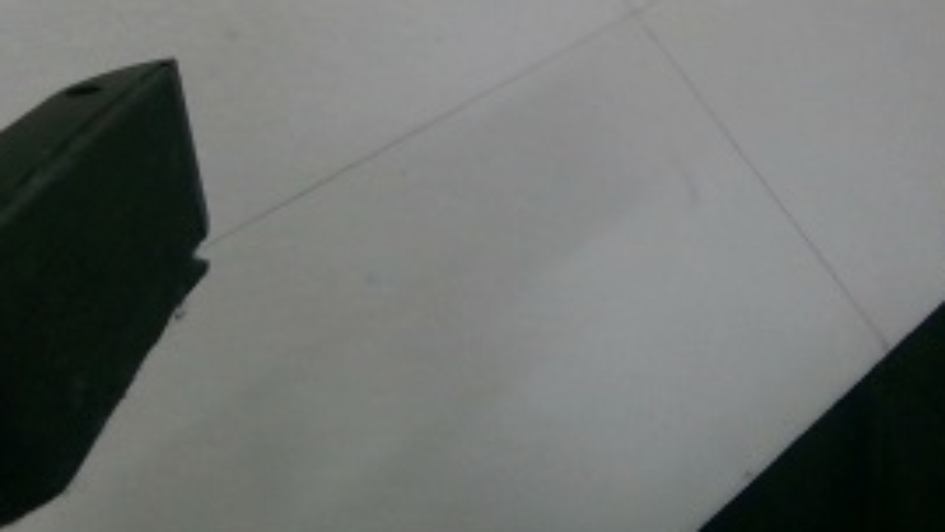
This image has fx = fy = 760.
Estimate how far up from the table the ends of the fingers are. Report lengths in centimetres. 7.2
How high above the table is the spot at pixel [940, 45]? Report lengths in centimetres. 0.0
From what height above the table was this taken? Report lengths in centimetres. 16.7
